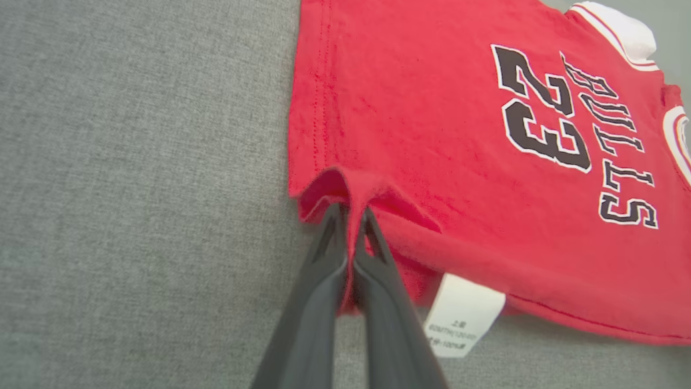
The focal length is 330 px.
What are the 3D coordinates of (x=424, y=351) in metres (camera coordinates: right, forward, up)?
(0.015, 0.062, -0.030)

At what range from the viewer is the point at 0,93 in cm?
11.4

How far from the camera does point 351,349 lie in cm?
13.8

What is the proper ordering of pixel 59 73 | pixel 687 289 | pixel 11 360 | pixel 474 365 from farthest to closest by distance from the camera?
1. pixel 687 289
2. pixel 474 365
3. pixel 59 73
4. pixel 11 360

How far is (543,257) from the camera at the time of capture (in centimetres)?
19.2

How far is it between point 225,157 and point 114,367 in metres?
0.087

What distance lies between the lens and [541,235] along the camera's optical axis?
0.655ft

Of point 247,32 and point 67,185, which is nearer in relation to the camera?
point 67,185

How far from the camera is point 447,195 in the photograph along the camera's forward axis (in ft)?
0.593

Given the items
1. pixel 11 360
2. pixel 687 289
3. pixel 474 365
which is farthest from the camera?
pixel 687 289

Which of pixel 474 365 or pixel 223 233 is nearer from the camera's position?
pixel 223 233

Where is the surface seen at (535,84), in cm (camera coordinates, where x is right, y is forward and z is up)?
(15.0, 25.5, 8.7)

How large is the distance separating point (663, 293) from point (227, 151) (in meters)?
0.298

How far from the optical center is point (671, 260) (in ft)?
0.798

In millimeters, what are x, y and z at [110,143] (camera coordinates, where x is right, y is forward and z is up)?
(-92, 123, 20)

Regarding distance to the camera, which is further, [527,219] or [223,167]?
[527,219]

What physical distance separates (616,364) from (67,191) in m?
0.307

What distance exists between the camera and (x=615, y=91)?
297 millimetres

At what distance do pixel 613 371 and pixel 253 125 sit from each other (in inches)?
10.23

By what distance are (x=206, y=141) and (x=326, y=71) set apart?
0.076 meters

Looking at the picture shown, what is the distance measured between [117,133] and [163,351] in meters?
0.086

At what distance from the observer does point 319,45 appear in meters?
0.176

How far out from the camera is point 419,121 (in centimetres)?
19.3
